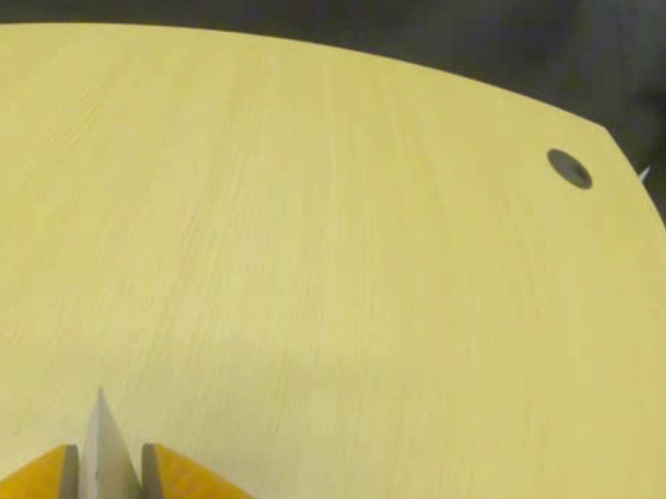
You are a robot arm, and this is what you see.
- Estimate how far from the lens the point at <250, 192> is.
- 10.5 inches.
- Report the depth value at the point at <224, 402>.
- 7.0 inches.
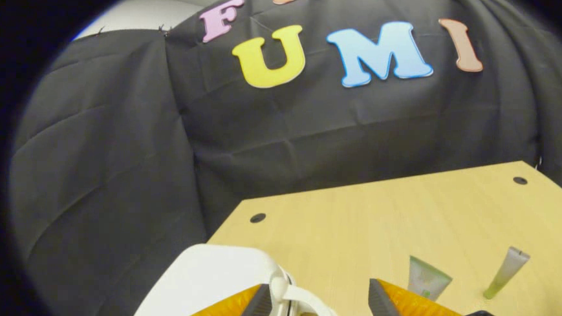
- Estimate how far from the lens the point at <390, 223> is.
- 16.4 inches.
- Report the depth value at the point at <185, 212>.
- 51.4 inches.
